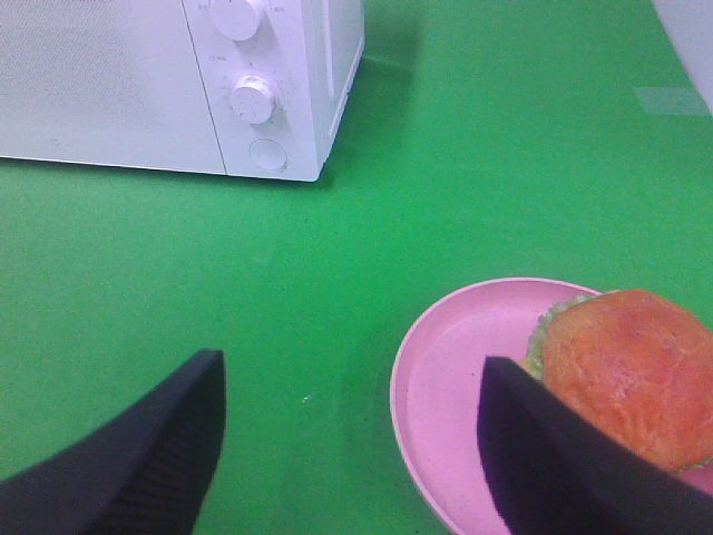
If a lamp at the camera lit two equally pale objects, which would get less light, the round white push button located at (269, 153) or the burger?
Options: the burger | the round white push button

the round white push button

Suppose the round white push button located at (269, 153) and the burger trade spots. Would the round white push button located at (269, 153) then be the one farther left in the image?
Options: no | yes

no

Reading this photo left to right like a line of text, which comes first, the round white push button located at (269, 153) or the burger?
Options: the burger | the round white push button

the round white push button

